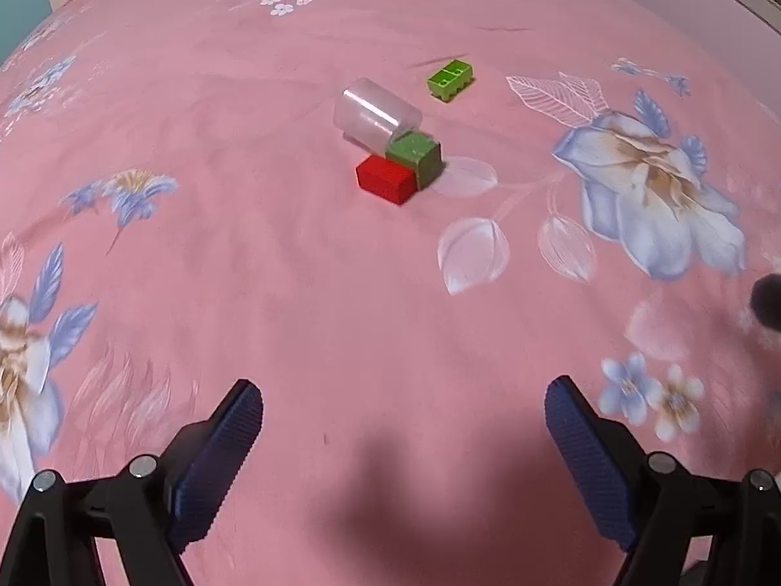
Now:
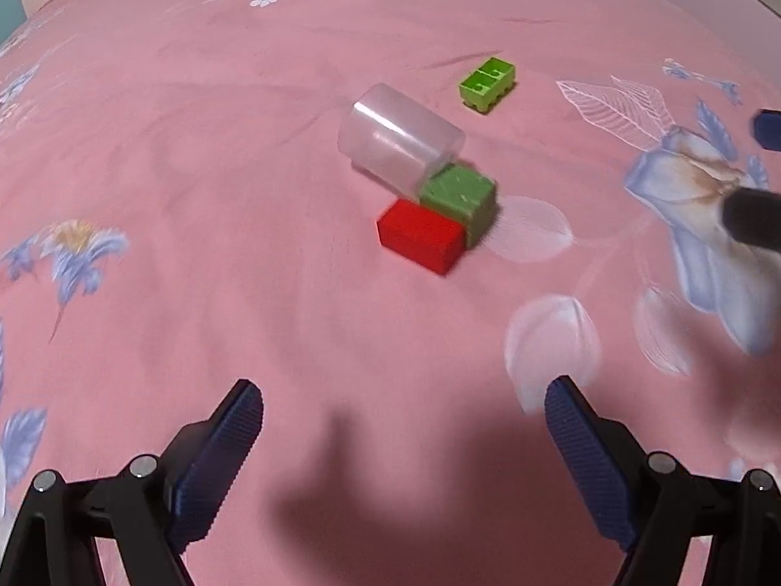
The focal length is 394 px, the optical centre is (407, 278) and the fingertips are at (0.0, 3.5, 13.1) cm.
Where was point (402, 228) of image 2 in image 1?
[372, 172]
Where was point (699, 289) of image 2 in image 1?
[603, 222]
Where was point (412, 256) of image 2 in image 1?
[379, 193]
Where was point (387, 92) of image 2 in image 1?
[367, 83]
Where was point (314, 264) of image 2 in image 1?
[312, 196]
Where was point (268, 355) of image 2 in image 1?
[275, 251]
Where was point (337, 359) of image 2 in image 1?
[322, 254]
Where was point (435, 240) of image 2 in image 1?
[393, 181]
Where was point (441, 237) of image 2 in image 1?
[397, 178]
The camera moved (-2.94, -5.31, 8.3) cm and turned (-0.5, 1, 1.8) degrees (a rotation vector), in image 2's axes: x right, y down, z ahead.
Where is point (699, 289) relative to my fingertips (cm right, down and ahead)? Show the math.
Match in image 1: (603, 222)
Lens distortion: too large to triangulate
Estimated depth ≈ 18.2 cm
Right of the camera ≈ 16.9 cm
Down from the camera ≈ 0.6 cm
Offset = (right, down, depth) − fingertips = (16.9, 0.6, 18.2) − (0.0, 3.5, 13.1) = (16.9, -2.9, 5.1) cm
Is that point where the fingertips would close? no
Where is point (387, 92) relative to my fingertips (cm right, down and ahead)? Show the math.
Match in image 1: (367, 83)
Lens distortion: too large to triangulate
Estimated depth ≈ 19.7 cm
Right of the camera ≈ -1.1 cm
Down from the camera ≈ -10.1 cm
Offset = (right, down, depth) − fingertips = (-1.1, -10.1, 19.7) − (0.0, 3.5, 13.1) = (-1.1, -13.6, 6.6) cm
Is that point where the fingertips would close? no
